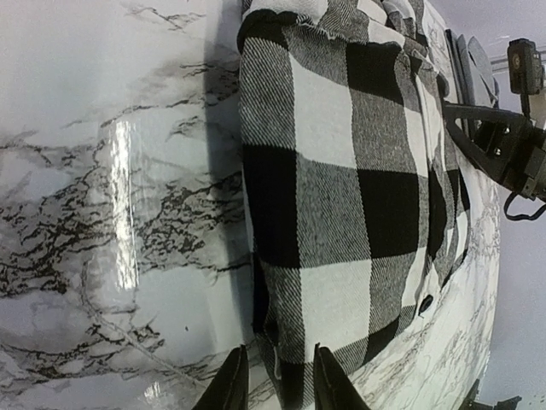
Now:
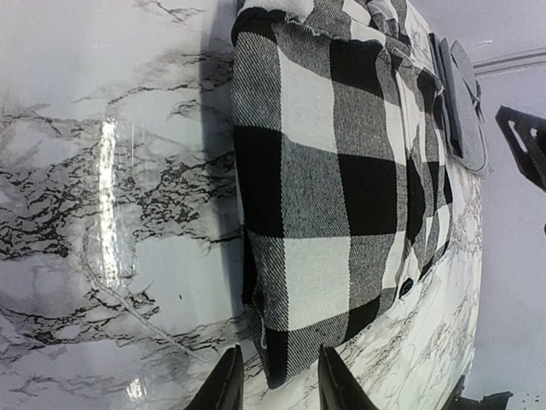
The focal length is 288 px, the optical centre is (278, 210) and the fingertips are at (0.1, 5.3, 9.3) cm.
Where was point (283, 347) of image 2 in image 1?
[299, 379]
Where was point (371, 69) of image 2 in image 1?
[390, 74]
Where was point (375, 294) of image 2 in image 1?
[395, 314]
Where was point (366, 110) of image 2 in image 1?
[386, 119]
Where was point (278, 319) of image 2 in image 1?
[294, 352]
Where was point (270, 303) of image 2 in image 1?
[285, 336]
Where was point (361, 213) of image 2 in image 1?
[382, 232]
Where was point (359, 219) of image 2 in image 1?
[380, 240]
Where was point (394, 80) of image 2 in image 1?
[414, 85]
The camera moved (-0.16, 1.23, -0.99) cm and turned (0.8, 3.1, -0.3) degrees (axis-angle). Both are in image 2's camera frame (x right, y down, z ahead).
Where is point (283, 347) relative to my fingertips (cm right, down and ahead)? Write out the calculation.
In image 1: (299, 379)
Lens distortion: too large to triangulate
Depth ≈ 11.0 cm
Right of the camera ≈ 0.2 cm
Down from the camera ≈ 5.6 cm
From the fingertips = (right, down, depth) - fingertips = (0.2, 5.6, 11.0) - (0.1, 5.3, 9.3) = (0.1, 0.3, 1.7) cm
If I closed now, would that point be between the fingertips? maybe
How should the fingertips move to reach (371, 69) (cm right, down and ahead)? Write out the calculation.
In image 1: (390, 74)
Lens distortion: too large to triangulate
Depth ≈ 14.8 cm
Right of the camera ≈ 5.4 cm
Down from the camera ≈ -8.2 cm
From the fingertips = (right, down, depth) - fingertips = (5.4, -8.2, 14.8) - (0.1, 5.3, 9.3) = (5.3, -13.5, 5.5) cm
If I closed now, would that point be between the fingertips? no
